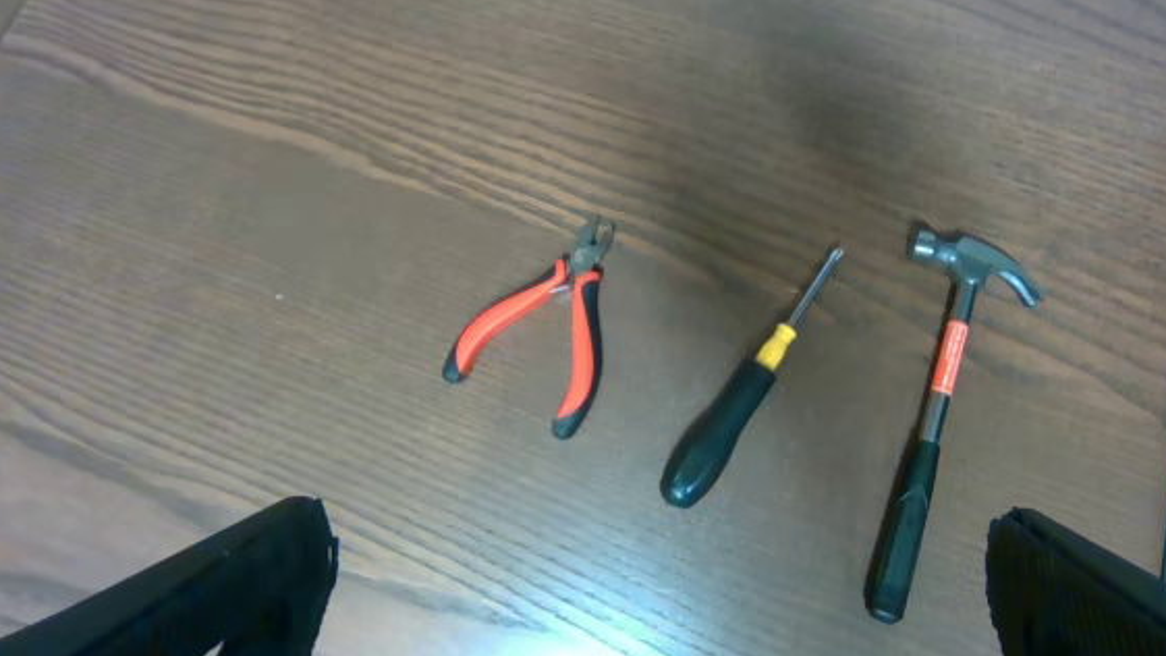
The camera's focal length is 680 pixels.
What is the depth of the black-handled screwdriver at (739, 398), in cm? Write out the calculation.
Physical size ≈ 15.1 cm
Edge pixels: (671, 501), (840, 247)
Size in pixels = √((840 - 671)² + (501 - 247)²) = 305 px
Depth = focal length × physical size / size in pixels = 680 × 15.1 / 305 = 33.7 cm
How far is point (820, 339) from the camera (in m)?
0.335
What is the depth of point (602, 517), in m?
0.320
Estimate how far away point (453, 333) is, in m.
0.344
